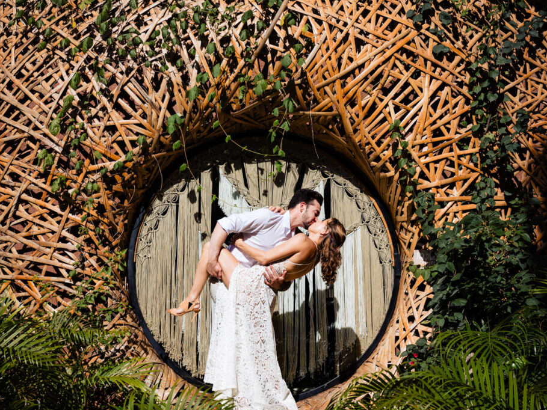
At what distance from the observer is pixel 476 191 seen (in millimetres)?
3753

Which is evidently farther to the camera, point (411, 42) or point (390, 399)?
point (411, 42)

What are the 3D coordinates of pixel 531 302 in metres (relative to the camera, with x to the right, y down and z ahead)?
(1.47, 0.56, 3.48)

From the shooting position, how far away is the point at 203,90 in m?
3.60

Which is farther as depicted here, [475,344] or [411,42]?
[411,42]

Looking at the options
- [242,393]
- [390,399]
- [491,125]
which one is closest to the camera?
[390,399]

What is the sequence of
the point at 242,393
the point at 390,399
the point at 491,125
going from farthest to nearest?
the point at 491,125, the point at 242,393, the point at 390,399

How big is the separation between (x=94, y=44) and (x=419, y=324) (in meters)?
2.69

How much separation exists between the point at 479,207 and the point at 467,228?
0.64ft

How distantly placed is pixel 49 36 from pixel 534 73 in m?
3.16

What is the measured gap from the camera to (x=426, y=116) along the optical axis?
379 centimetres

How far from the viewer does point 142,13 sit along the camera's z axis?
3682mm

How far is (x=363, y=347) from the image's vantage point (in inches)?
155

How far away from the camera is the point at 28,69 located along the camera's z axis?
365cm

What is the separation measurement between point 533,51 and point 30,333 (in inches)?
140

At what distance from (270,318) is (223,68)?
1537 mm

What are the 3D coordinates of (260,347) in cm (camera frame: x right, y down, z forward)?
(-7, 79, 329)

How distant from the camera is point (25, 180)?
11.7 feet

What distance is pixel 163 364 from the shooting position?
11.9 feet

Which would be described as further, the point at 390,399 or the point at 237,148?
the point at 237,148

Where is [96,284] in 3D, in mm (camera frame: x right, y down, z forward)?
(-1075, 481, 3542)

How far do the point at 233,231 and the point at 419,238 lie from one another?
4.11 feet

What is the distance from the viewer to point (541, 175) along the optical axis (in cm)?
382
